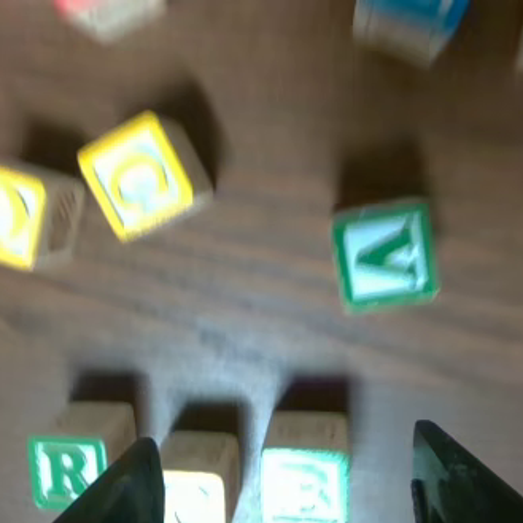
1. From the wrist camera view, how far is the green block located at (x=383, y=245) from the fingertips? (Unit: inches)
Approximately 3.4 in
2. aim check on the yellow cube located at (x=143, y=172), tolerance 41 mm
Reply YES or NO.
NO
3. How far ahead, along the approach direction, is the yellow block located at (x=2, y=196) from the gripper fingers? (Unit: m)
Approximately 0.095 m
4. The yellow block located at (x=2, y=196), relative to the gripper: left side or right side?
Left
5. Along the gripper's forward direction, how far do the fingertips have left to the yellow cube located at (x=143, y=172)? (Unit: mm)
Approximately 92 mm
